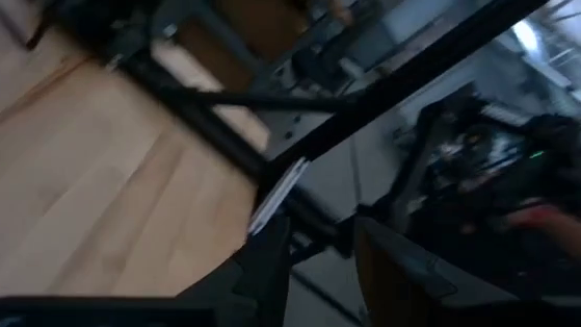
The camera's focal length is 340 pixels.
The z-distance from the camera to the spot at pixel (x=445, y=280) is 6.4 cm.
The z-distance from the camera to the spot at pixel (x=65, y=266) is 31.7 cm.
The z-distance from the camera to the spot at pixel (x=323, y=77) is 275.2 cm.
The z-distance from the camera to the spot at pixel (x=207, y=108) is 60.0 cm.
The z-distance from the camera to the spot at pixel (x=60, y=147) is 37.7 cm.
